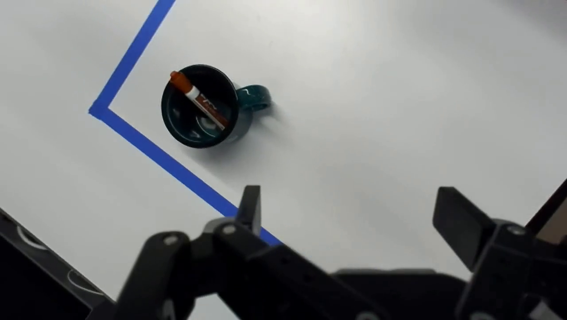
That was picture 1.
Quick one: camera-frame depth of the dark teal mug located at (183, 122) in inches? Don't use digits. seventeen inches
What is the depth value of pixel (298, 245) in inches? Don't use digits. twenty inches
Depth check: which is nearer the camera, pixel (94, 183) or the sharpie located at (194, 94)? the sharpie located at (194, 94)
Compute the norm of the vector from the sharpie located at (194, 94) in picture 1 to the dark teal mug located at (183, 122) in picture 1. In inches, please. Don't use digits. two inches
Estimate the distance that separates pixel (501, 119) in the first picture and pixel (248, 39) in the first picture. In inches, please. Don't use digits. fifteen inches
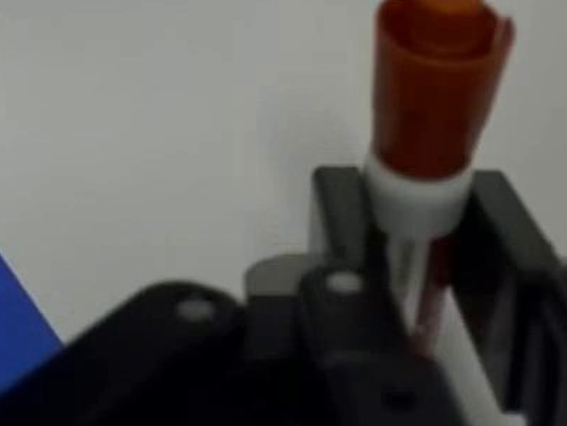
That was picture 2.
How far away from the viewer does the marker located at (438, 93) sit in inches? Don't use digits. five inches
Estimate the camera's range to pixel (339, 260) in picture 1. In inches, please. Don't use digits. nineteen inches
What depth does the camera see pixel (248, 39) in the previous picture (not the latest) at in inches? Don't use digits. nineteen inches
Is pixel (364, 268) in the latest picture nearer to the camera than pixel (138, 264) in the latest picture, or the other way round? pixel (364, 268) in the latest picture
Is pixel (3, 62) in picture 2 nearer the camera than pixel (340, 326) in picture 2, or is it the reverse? pixel (340, 326) in picture 2
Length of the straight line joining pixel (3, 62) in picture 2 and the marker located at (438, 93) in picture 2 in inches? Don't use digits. five inches
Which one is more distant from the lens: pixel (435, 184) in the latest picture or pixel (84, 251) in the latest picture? pixel (84, 251) in the latest picture
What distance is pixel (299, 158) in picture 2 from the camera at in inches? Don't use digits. nine inches
